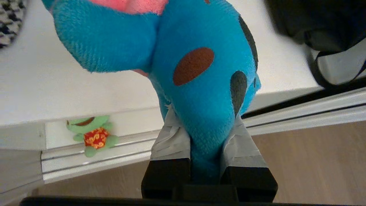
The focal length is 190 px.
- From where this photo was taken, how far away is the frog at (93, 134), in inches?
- Approx. 23.3in
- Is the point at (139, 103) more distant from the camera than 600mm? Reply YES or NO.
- NO
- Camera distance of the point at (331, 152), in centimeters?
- Approx. 115.8cm
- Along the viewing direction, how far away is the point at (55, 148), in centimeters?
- Approx. 59.9cm
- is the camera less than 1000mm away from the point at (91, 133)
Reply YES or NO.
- YES
